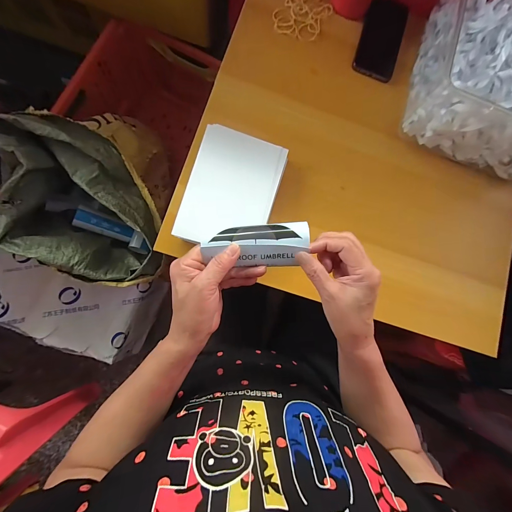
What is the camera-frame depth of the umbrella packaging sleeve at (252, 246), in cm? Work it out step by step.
Opposite edges: (200, 250), (310, 243)
Physical size across the view ≈ 12.3 cm
Size in pixels = √((310 − 200)² + (250 − 243)²) = 110 px
Focal length ≈ 270 px
Distance = focal length × physical size ÷ size in pixels = 270 × 12.3 ÷ 110 = 30.2 cm
